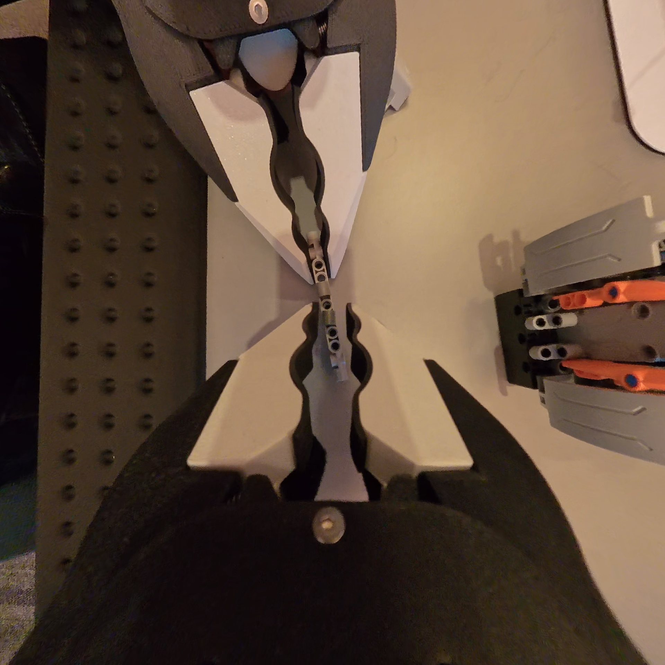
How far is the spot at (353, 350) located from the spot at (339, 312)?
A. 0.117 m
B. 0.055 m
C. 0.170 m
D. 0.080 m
D. 0.080 m
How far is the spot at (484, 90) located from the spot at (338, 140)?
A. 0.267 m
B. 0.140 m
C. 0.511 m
B. 0.140 m
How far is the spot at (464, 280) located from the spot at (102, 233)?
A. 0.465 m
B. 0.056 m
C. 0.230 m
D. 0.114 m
C. 0.230 m
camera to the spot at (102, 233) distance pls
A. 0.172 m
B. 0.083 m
A. 0.172 m
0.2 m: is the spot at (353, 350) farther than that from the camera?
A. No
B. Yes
A. No
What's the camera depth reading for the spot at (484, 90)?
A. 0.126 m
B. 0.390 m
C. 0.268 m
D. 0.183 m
D. 0.183 m
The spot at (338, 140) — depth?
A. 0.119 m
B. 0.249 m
A. 0.119 m
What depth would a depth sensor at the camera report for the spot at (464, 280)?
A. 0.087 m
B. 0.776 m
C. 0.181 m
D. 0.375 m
C. 0.181 m
